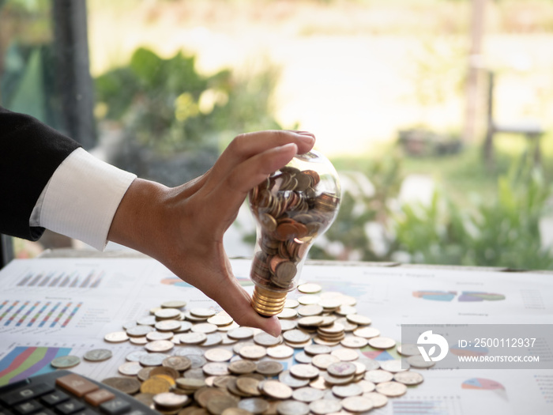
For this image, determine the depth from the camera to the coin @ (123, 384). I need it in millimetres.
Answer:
About 535 millimetres.
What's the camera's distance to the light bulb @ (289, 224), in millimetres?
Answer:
Its depth is about 545 millimetres.
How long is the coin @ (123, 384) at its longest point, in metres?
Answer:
Around 0.023 metres long.
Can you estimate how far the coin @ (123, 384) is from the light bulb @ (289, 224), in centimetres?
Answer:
It comes to 13.8 centimetres.
